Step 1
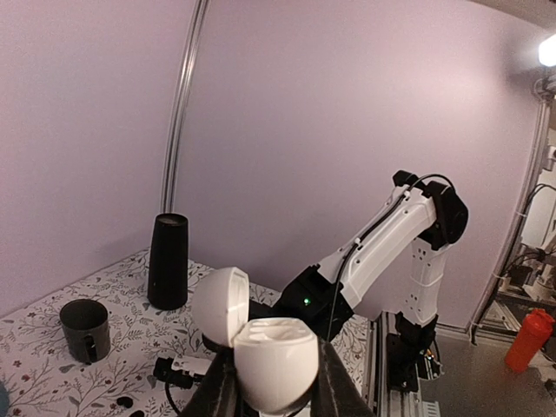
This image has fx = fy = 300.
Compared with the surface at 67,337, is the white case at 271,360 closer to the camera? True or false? true
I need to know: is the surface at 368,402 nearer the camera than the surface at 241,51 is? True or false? true
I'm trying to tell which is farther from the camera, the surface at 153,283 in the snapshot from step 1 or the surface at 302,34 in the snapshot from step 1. Probably the surface at 302,34 in the snapshot from step 1.
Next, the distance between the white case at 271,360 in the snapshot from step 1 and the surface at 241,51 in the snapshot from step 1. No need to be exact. roughly 87 centimeters
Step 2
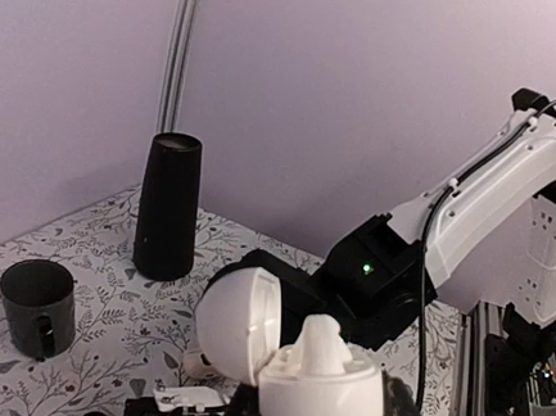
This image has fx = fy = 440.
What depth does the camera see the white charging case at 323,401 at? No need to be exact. That's 7 centimeters.
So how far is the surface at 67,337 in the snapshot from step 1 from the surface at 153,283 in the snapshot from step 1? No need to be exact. The distance is about 24 centimeters.
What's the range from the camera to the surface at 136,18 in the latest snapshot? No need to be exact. The surface at 136,18 in the latest snapshot sits about 72 centimeters away.
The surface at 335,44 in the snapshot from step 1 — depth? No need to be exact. Roughly 70 centimeters from the viewpoint.
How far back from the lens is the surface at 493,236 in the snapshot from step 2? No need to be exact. Roughly 73 centimeters.
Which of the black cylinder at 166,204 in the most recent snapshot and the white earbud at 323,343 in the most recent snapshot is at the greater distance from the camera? The black cylinder is deeper.
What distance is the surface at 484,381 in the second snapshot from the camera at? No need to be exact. Approximately 57 centimeters.
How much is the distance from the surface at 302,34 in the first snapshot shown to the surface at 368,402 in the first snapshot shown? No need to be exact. 89 centimeters or so.
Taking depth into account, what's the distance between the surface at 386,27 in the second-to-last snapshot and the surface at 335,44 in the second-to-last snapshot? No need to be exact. approx 15 centimeters
